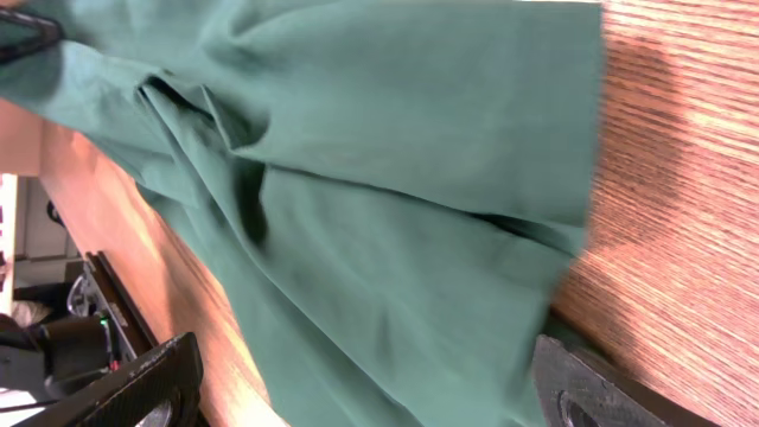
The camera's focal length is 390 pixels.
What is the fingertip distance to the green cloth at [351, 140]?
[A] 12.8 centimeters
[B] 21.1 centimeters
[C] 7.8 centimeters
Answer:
A
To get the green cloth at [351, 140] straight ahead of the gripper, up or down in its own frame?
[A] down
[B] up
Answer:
B
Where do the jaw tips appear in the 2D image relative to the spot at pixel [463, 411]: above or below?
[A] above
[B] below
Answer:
A
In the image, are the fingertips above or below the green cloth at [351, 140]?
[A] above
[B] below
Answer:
B
